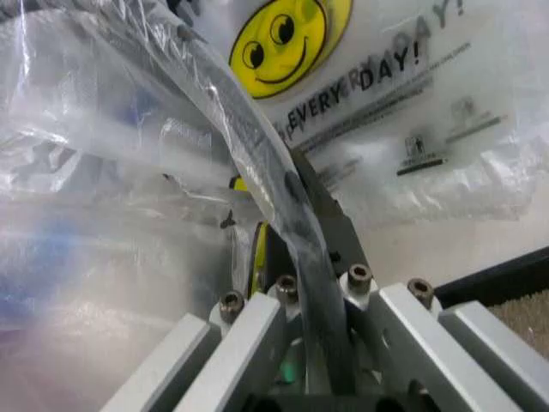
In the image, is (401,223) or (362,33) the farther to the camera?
(401,223)

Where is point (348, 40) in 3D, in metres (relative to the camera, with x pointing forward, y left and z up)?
(0.235, -0.063, 0.107)

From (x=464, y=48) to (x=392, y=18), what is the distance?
0.056 meters

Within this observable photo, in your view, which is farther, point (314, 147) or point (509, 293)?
point (509, 293)

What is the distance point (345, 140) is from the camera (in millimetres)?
283

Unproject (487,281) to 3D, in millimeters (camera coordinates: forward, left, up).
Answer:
(370, -287, -74)

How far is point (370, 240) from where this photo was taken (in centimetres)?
33.4

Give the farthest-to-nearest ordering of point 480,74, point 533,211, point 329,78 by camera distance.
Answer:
point 533,211 → point 329,78 → point 480,74

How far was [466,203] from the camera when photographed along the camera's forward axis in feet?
0.822

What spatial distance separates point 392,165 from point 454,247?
5.88 inches

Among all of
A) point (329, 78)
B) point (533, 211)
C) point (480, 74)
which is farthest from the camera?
point (533, 211)

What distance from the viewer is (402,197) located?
0.941ft

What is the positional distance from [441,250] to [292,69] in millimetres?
258

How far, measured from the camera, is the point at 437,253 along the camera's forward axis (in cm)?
35.9

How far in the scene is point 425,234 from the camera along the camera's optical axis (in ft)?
1.113

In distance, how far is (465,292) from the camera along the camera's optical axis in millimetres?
382

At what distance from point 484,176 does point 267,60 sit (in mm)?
208

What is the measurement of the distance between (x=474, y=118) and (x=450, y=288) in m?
0.227

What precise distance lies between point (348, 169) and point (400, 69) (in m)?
0.090

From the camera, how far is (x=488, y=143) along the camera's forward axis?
0.751 ft

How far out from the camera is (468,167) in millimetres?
245

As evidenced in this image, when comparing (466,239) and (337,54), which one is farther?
(466,239)

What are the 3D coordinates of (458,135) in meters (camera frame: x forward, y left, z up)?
(0.239, -0.160, 0.048)
